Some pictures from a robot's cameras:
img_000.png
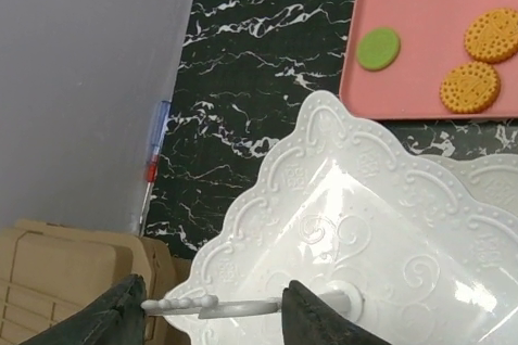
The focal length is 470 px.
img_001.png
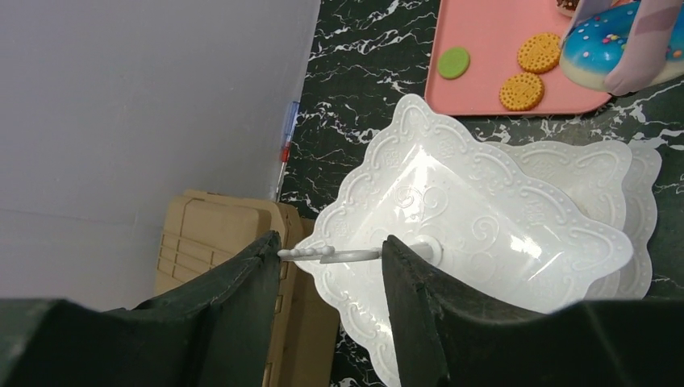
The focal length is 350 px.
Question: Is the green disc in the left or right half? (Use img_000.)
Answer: right

